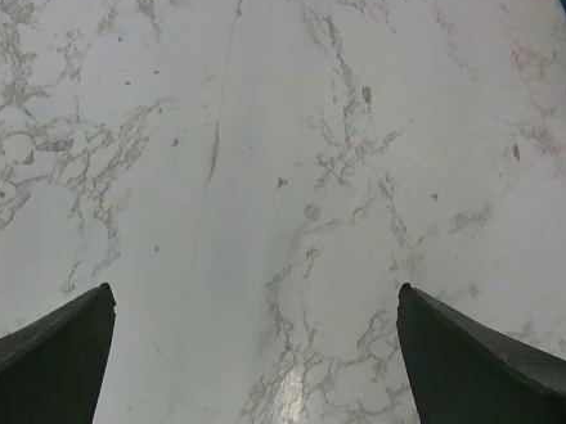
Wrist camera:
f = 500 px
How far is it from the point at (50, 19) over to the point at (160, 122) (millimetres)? ~119 mm.
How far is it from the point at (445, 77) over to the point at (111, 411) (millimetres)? ~358 mm.
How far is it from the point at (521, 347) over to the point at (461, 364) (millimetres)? ~13 mm.
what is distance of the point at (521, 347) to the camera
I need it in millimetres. ~97 mm.
